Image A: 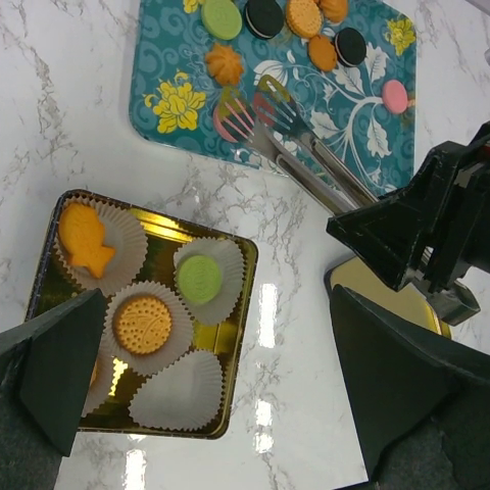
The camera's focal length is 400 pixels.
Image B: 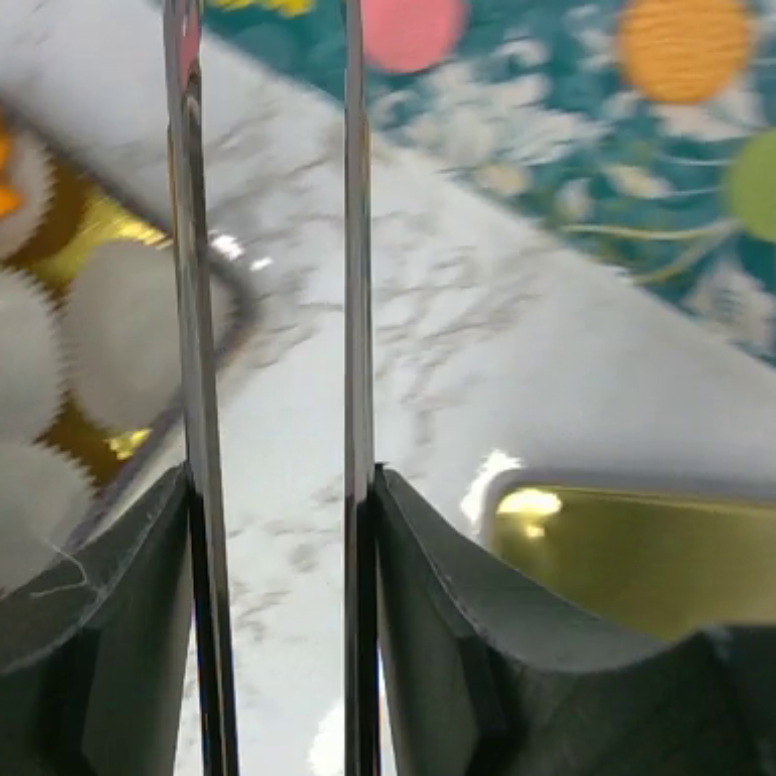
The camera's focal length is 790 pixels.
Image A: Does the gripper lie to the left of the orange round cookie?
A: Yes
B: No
B

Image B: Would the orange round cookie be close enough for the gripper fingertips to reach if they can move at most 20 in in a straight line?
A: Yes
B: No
A

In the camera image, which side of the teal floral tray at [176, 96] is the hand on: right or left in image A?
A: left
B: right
B

